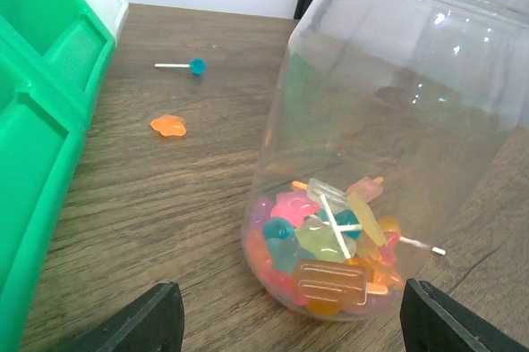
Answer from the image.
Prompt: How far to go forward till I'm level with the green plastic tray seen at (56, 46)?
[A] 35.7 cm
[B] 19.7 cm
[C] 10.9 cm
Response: C

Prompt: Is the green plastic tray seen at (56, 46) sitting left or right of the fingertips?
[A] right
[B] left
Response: B

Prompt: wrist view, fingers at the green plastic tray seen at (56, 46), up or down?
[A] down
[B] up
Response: B

